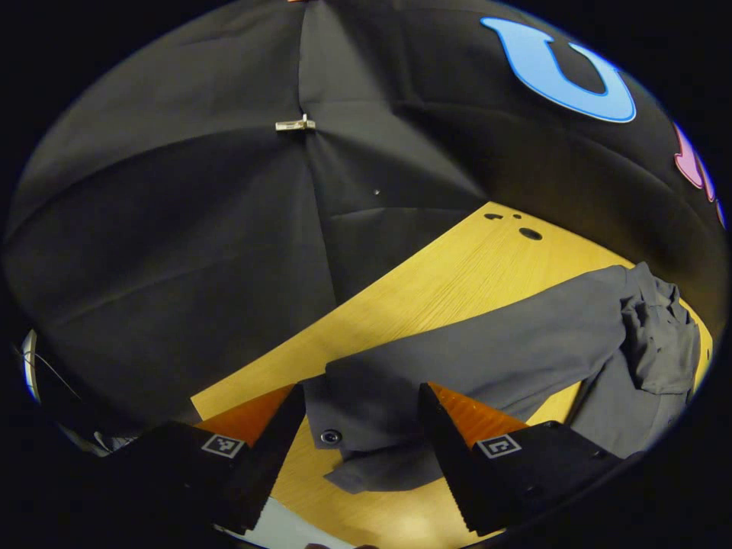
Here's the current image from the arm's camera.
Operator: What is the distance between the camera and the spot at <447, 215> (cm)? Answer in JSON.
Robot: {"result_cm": 60.1}
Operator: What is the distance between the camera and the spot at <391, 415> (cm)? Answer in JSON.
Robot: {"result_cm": 16.2}
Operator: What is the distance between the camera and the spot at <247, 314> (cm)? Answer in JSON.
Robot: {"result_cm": 54.3}
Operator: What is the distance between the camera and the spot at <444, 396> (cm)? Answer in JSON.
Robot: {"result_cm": 12.7}
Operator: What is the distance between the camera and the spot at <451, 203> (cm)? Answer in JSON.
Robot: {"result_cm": 58.5}
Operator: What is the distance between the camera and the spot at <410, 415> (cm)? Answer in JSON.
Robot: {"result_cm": 16.2}
